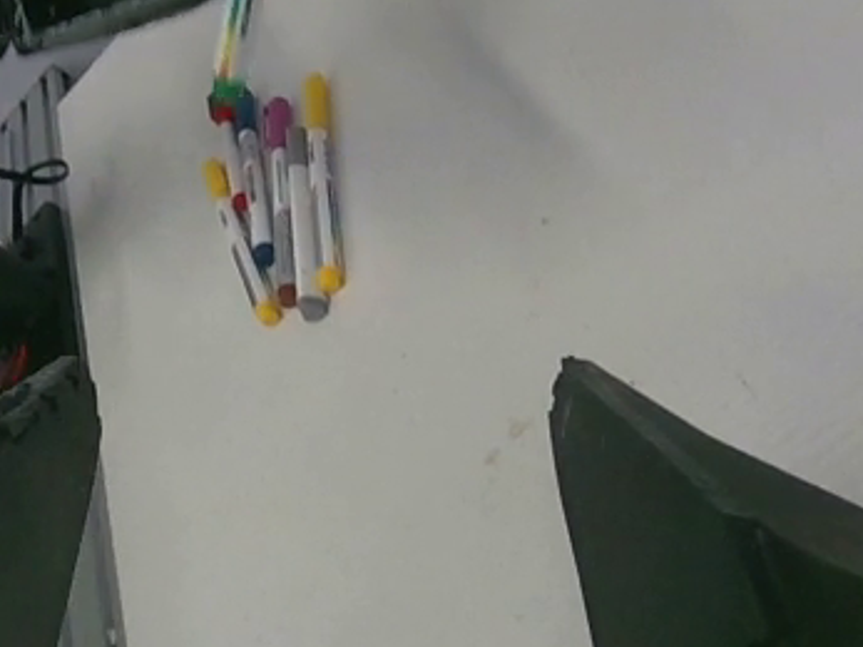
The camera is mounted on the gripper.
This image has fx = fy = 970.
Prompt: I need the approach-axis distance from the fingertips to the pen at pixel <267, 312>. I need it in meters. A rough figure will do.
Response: Roughly 0.18 meters.

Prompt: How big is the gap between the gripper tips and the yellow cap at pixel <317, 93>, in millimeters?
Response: 372 millimeters.

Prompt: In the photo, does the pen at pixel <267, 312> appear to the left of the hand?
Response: Yes.

